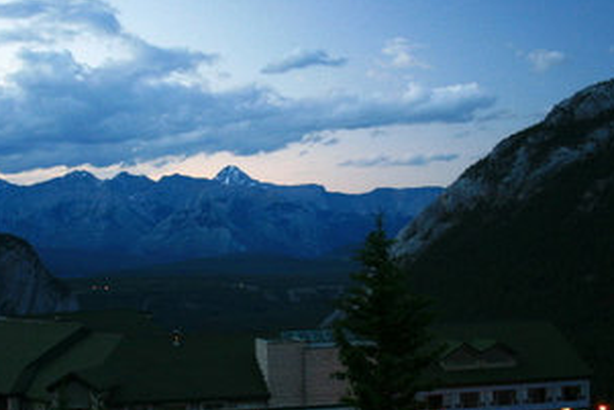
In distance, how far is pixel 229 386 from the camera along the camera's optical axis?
60.5 metres

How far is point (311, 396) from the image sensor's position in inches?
2419

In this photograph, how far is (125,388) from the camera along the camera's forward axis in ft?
192

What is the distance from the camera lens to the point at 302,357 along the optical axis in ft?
203

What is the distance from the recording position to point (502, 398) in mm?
69022

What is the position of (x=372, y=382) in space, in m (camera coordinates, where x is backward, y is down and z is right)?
(-18.40, 3.76, 1.36)

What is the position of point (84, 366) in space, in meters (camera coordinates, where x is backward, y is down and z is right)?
(-61.56, 11.62, -16.08)

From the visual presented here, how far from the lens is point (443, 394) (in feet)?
221

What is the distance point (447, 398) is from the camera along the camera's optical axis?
67.4 m

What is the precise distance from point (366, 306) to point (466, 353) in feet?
173

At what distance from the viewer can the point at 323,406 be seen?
5832 centimetres

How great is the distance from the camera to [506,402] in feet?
226

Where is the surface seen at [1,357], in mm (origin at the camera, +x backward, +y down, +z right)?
(-68550, 12342, -24732)
